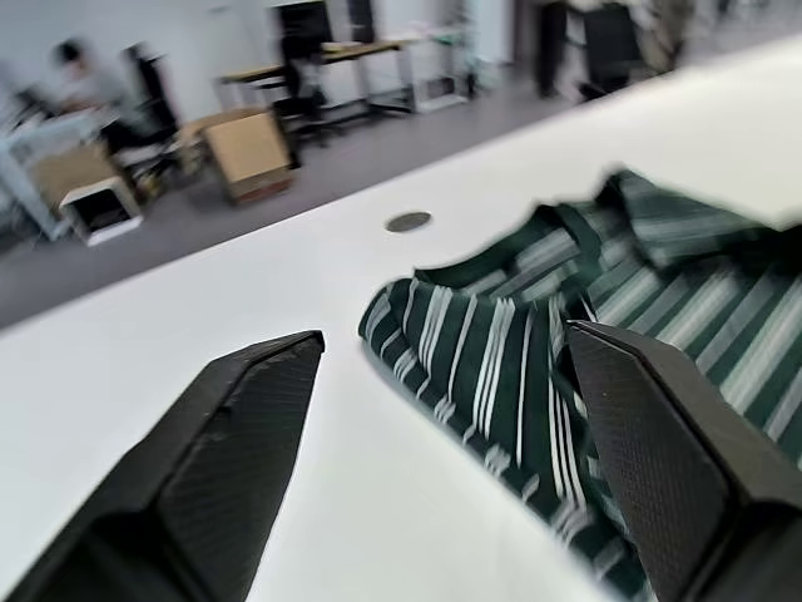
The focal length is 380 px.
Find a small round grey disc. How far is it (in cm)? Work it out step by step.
Position in the image: (407, 222)
Opposite edges: (386, 228), (430, 216)
Size in pixels = sqrt((430 - 386)**2 + (228 - 216)**2) = 46 px
True size ~ 5.3 cm
Depth = focal length * true size / size in pixels = 380 * 5.3 / 46 = 43.8 cm
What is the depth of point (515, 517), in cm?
17.1
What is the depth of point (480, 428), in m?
0.208
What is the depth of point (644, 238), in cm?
31.3
